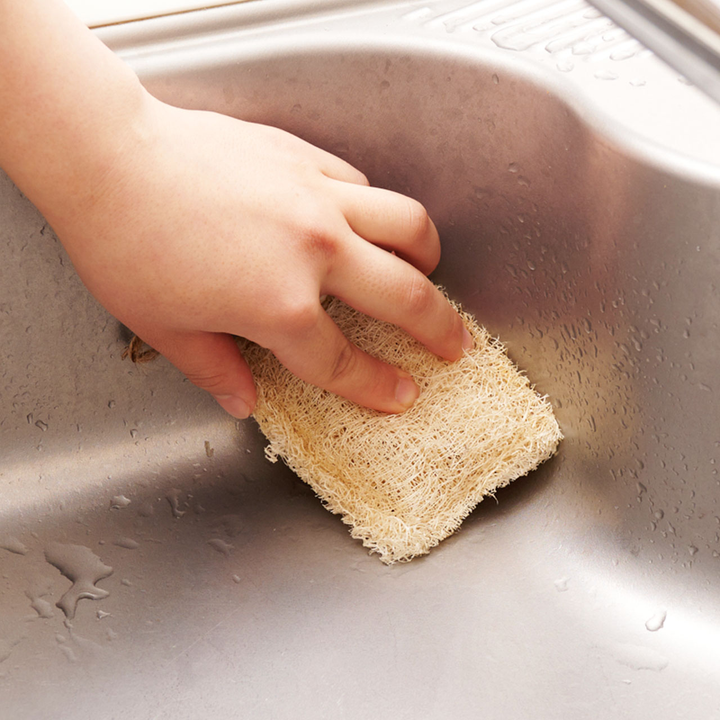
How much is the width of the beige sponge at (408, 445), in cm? 8.0
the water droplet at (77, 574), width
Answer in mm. 22
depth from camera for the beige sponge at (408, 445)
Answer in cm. 40.3
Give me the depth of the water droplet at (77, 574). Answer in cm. 40.9
